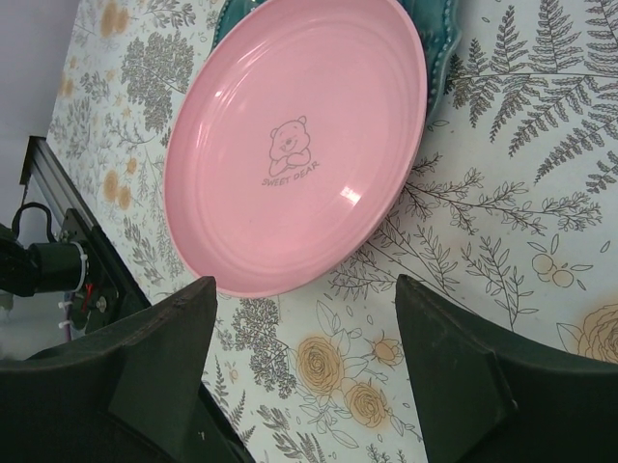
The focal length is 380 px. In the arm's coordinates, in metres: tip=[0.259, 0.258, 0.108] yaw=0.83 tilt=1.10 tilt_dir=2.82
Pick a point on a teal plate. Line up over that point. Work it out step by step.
Teal plate: at (435, 16)
Where the gripper would land: (408, 278)
Gap right in the image ~ 0.030 m
Gap up in the image ~ 0.135 m
Image right, in the arm's axes = (cos(yaw), sin(yaw)) = (cos(0.83), sin(0.83)) = (0.675, 0.738)
Image up, in the arm's axes = (-sin(yaw), cos(yaw)) = (-0.738, 0.675)
Move = gap right * image right + gap up * image up = 0.030 * (0.675, 0.738) + 0.135 * (-0.738, 0.675) = (-0.079, 0.113) m
Goal = tip + move = (0.259, 0.258) + (-0.079, 0.113) = (0.180, 0.371) m
Distance to move = sqrt((-0.079)**2 + 0.113**2) = 0.138 m
Lined up before moving (within 0.02 m)? 0.138 >= 0.02, so no
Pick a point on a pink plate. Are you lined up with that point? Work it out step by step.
Pink plate: at (294, 140)
Where the gripper would land: (408, 278)
Gap right in the image ~ -0.062 m
Gap up in the image ~ 0.088 m
Image right, in the arm's axes = (cos(yaw), sin(yaw)) = (cos(0.83), sin(0.83)) = (0.675, 0.738)
Image up, in the arm's axes = (-sin(yaw), cos(yaw)) = (-0.738, 0.675)
Move = gap right * image right + gap up * image up = -0.062 * (0.675, 0.738) + 0.088 * (-0.738, 0.675) = (-0.107, 0.014) m
Goal = tip + move = (0.259, 0.258) + (-0.107, 0.014) = (0.152, 0.272) m
Distance to move = sqrt((-0.107)**2 + 0.014**2) = 0.108 m
Lined up (within 0.02 m)? 0.108 >= 0.02, so no
